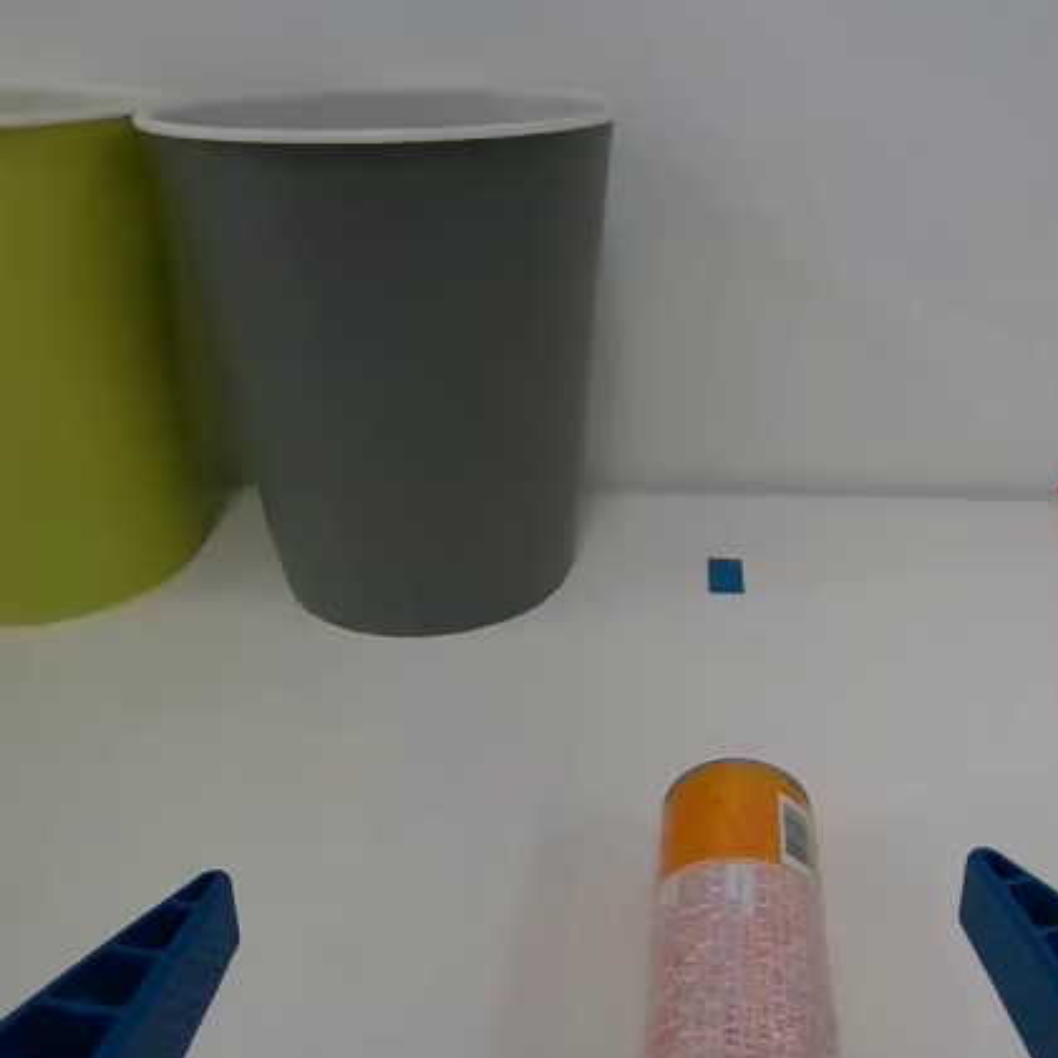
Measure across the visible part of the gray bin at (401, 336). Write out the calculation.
Physical size ≈ 27.9 cm
Edges: (374, 94), (374, 631)
Size in pixels = 631 − 94 = 537 px
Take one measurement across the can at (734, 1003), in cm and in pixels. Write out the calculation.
Physical size ≈ 4.9 cm
Edges: (651, 999), (832, 1008)
Size in pixels = √((832 − 651)² + (1008 − 999)²) = 181 px
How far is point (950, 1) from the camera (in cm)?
48.4
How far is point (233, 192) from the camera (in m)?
0.364
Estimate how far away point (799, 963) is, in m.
0.270
